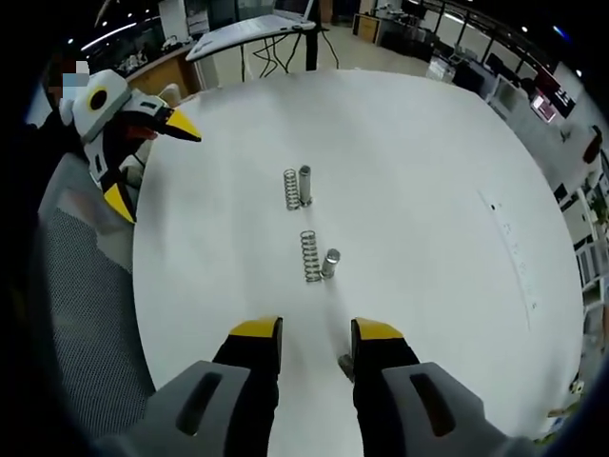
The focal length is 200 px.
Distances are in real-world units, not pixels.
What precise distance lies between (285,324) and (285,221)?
113 mm

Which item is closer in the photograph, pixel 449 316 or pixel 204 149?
pixel 449 316

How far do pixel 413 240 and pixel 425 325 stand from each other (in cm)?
10.3

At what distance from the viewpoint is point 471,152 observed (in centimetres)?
30.7

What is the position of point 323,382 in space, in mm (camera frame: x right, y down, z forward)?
(11, 149, 160)

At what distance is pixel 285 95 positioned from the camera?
34.1cm

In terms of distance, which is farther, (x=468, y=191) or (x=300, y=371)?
(x=468, y=191)

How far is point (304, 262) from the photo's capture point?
0.210m

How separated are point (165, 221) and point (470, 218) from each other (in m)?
0.448

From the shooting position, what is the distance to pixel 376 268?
0.685 ft

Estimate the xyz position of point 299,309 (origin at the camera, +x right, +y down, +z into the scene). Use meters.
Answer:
(-0.013, 0.077, 0.191)

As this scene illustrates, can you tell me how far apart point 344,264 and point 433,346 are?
0.478ft

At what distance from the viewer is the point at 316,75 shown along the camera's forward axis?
390mm

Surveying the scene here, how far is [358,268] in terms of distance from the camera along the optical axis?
0.208 metres

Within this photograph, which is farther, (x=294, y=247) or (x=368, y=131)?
(x=368, y=131)

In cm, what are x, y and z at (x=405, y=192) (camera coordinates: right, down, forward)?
(12.8, -5.4, 25.1)

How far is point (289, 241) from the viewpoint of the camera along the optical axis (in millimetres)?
219

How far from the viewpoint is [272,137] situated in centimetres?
28.5

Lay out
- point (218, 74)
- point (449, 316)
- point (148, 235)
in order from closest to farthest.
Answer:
point (449, 316) < point (148, 235) < point (218, 74)

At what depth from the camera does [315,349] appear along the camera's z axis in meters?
0.174

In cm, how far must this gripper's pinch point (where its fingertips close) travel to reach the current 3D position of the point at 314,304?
6.8

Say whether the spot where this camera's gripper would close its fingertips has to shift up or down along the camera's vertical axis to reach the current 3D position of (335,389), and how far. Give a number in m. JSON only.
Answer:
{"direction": "down", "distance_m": 0.096}

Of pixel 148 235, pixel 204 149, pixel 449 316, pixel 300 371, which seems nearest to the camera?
pixel 300 371

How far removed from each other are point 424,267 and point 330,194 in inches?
5.71

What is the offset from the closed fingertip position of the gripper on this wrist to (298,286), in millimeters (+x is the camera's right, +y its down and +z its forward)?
(-18, -7, 75)

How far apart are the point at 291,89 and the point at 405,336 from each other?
479 millimetres

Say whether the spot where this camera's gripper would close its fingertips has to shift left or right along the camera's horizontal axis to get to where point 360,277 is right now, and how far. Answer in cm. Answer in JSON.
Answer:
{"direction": "right", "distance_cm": 4.7}
